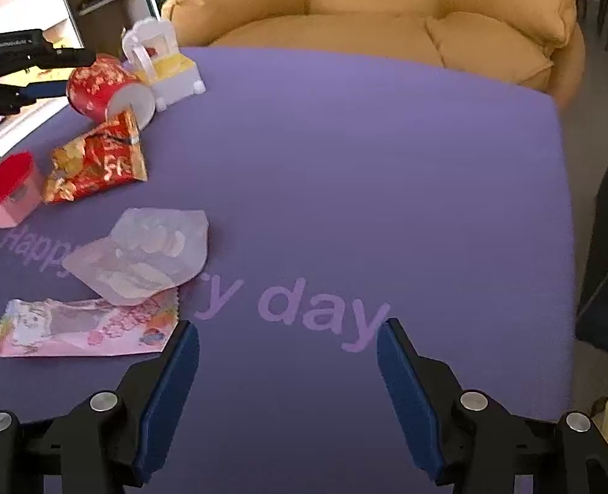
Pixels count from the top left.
> Is it the spot at pixel 381,400 or the spot at pixel 126,221 that's closer to the camera? Use a full sentence.
Depth-wise, of the spot at pixel 381,400 and the spot at pixel 126,221, the nearer is the spot at pixel 381,400.
> How far from the camera would you say the spot at pixel 546,424 is? Give it in centimeters. Use a full sentence.
From where the picture was taken, the spot at pixel 546,424 is about 7.0cm away.
> Estimate how far from the lens the spot at pixel 415,207 is. Give it in centimeters. Use a full sentence.
The distance between the lens and the spot at pixel 415,207 is 21.3cm.
> Find the distance between the spot at pixel 15,356 and the camera. Give it in centimeters. Use a full sentence.
From the lens, the spot at pixel 15,356 is about 15.7cm away.
> Quick one: depth of the spot at pixel 201,469? Give it in centimeters. Use a full sentence.
The distance from the camera to the spot at pixel 201,469 is 13.2cm.
